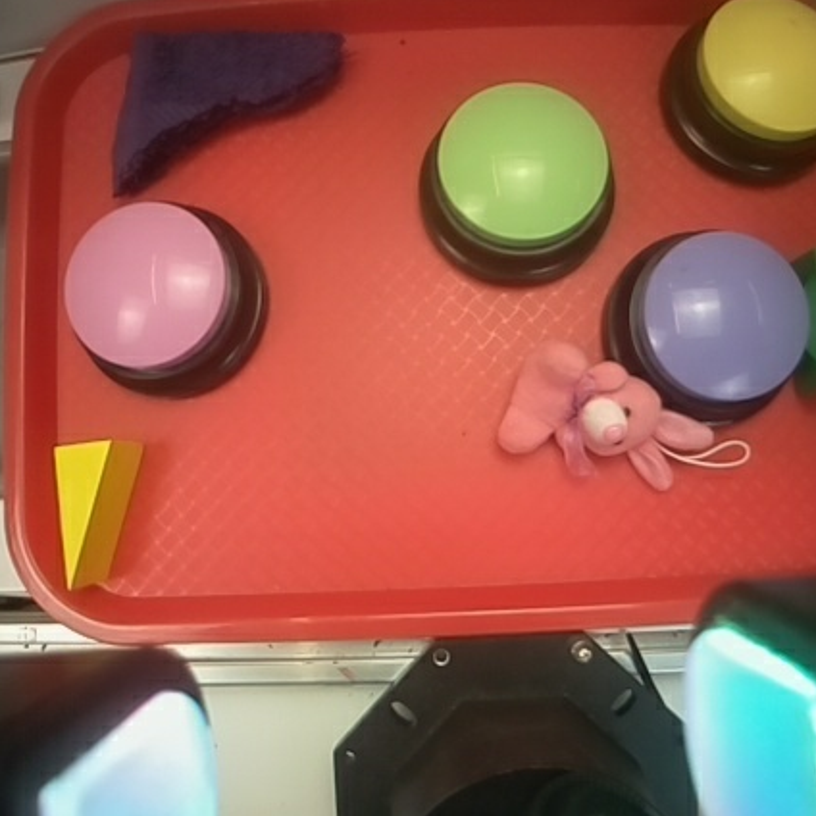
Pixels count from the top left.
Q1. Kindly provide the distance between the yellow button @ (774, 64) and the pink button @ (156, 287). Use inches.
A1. 11.1

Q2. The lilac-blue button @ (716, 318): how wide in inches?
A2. 3.1

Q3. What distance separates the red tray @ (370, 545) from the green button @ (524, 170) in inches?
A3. 6.8

